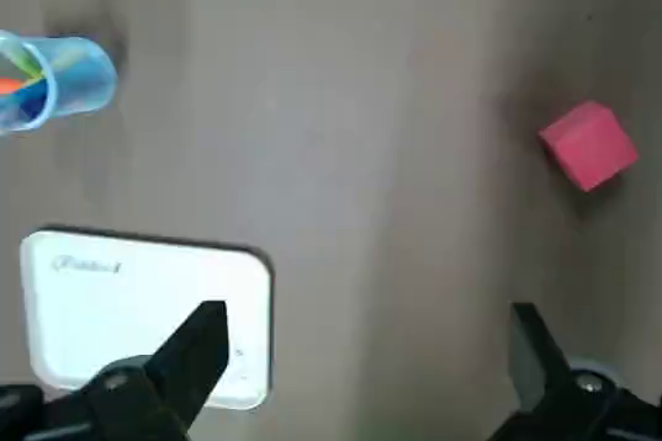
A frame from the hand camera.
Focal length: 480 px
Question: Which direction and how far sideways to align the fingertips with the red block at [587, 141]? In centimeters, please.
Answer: Right by 18.6 cm

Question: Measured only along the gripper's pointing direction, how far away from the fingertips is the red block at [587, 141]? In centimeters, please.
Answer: Roughly 31.2 cm

